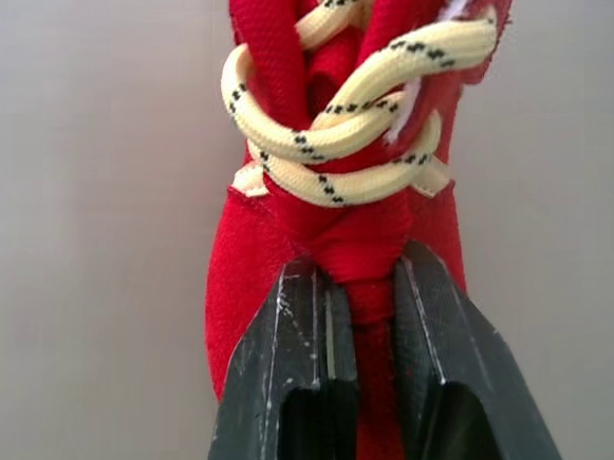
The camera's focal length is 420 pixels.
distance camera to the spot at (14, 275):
0.120 meters
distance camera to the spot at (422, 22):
0.064 meters
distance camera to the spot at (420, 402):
0.062 meters
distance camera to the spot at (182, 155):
0.126 meters
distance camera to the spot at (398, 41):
0.061 meters
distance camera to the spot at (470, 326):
0.064 meters
